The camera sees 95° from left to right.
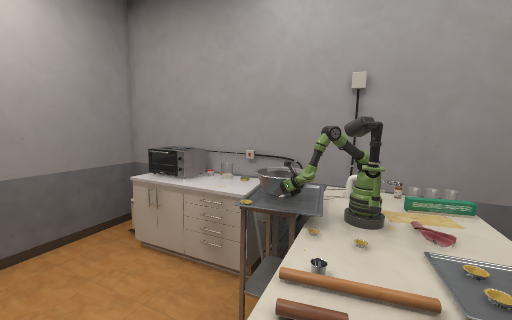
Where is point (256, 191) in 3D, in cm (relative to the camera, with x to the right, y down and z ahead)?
(0.3, 19.1, 142.1)

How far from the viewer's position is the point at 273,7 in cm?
200.7

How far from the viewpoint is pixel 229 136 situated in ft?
7.650

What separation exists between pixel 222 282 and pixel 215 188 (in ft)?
2.366

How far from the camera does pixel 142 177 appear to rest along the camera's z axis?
7.128 ft

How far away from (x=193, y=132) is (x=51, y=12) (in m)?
1.566

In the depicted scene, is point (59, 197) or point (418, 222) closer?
point (418, 222)

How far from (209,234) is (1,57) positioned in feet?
6.878

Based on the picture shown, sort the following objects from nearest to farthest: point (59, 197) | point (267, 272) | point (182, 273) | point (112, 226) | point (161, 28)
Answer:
point (267, 272) → point (182, 273) → point (59, 197) → point (161, 28) → point (112, 226)

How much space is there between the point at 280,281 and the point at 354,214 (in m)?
0.578

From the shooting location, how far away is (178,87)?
8.258ft

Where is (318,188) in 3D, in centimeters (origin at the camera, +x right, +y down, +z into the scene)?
(41.0, 18.7, 153.6)

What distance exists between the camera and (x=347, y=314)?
520 millimetres

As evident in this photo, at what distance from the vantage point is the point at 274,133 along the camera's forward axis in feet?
7.008

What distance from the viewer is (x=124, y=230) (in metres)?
2.636

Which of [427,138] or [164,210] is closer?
[427,138]

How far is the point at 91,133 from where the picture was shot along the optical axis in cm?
243.4

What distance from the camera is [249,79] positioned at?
2.174 m

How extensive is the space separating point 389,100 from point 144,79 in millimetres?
2518

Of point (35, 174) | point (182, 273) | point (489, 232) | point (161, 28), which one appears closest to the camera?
point (489, 232)

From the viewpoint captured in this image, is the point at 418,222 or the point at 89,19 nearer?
the point at 418,222

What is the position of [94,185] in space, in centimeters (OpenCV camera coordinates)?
(-172.5, 27.2, 250.4)

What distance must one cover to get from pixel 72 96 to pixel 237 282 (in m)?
2.286
